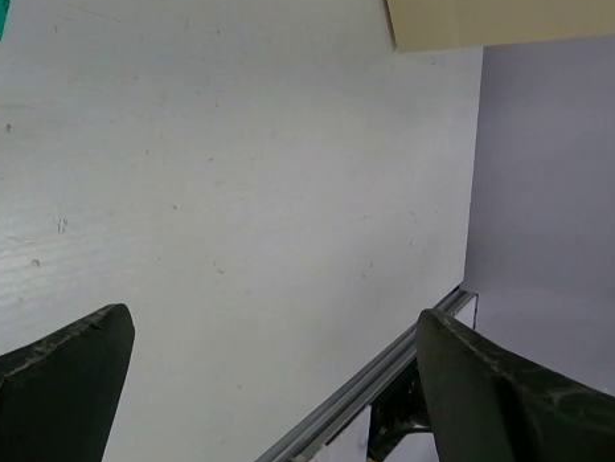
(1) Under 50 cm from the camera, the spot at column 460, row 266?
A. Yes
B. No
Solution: B
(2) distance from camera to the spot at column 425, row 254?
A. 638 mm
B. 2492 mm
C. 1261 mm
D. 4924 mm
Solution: A
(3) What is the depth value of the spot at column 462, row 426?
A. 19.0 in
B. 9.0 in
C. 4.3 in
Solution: C
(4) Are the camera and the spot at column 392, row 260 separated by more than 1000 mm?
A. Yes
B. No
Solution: B
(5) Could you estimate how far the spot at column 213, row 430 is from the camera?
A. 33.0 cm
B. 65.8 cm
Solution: A
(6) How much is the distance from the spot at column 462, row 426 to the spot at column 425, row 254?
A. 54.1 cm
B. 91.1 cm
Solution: A
